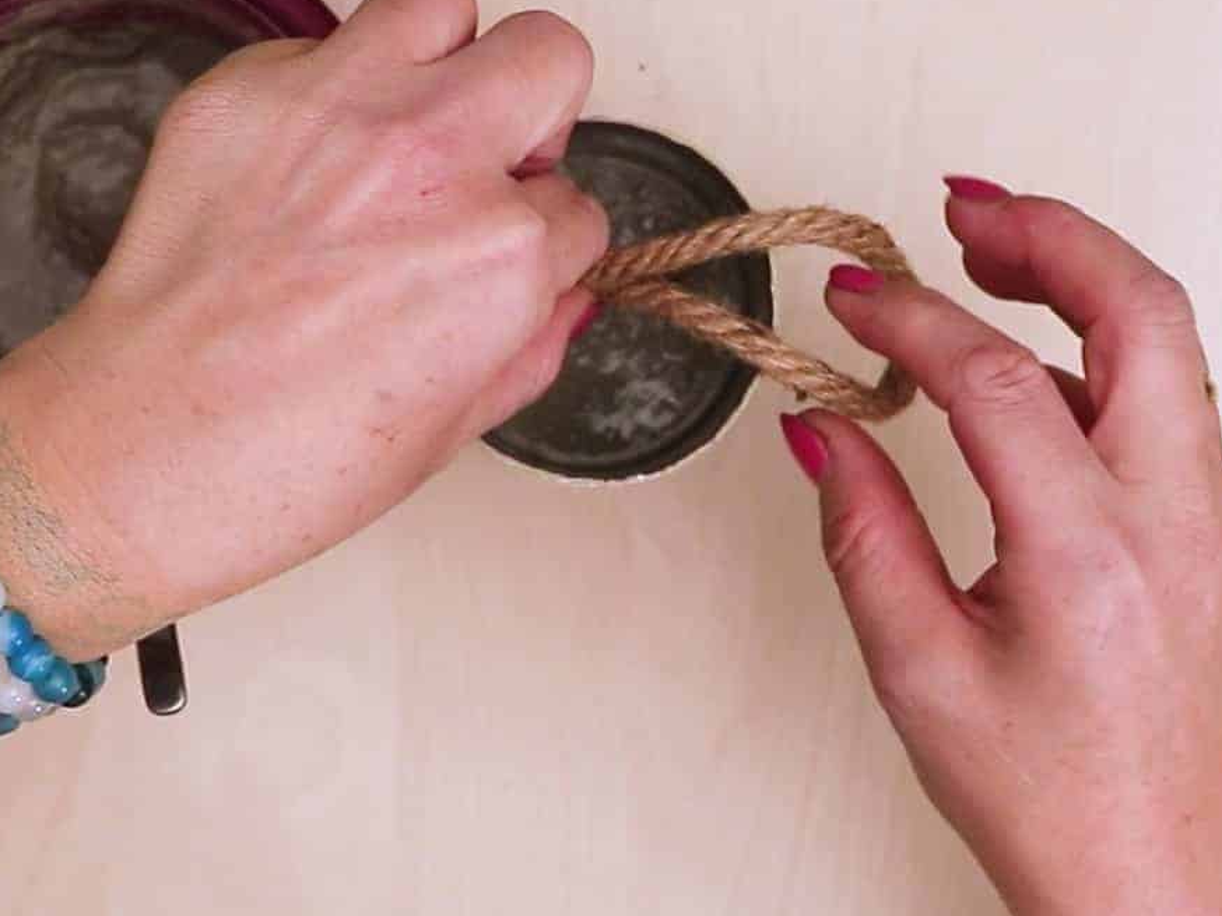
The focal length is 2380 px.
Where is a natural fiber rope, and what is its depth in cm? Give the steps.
Location: (750, 334)
Edges: (615, 251), (916, 388)
Span in the image = √((916 - 615)² + (388 - 251)²) = 331 px
Real span ≈ 6.9 cm
Depth = focal length × real span / span in the image = 2380 × 6.9 / 331 = 49.6 cm
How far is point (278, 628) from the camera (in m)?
0.57
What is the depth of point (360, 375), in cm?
44.5
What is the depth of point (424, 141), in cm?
45.2
